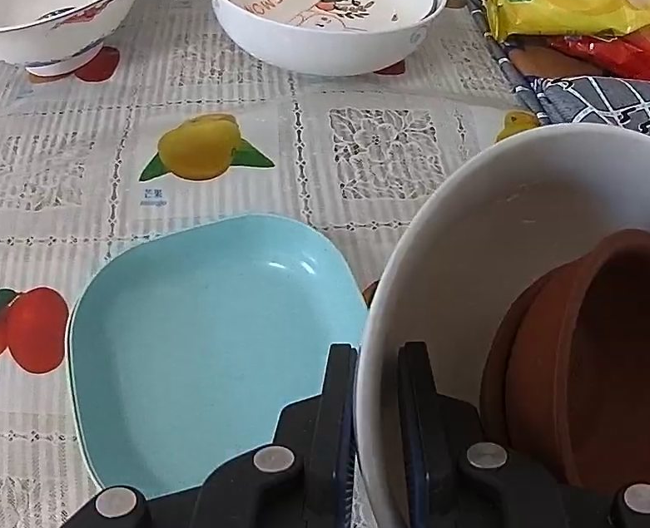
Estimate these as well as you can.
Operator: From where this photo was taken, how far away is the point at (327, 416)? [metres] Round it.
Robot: 0.09 metres
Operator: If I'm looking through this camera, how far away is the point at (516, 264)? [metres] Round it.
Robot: 0.12 metres
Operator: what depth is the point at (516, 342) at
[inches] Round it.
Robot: 4 inches
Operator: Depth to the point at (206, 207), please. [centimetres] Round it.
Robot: 31 centimetres
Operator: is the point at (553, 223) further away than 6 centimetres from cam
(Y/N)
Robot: Y
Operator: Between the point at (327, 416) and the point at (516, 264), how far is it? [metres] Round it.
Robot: 0.06 metres
